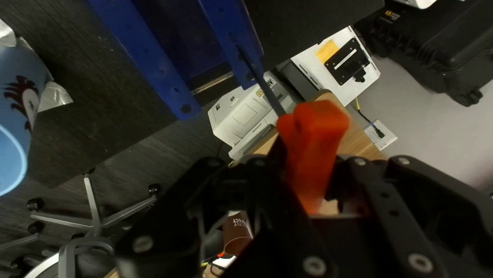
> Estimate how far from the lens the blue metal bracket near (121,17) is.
The depth is 21.0 cm.
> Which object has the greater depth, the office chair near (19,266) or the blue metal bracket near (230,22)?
It's the office chair.
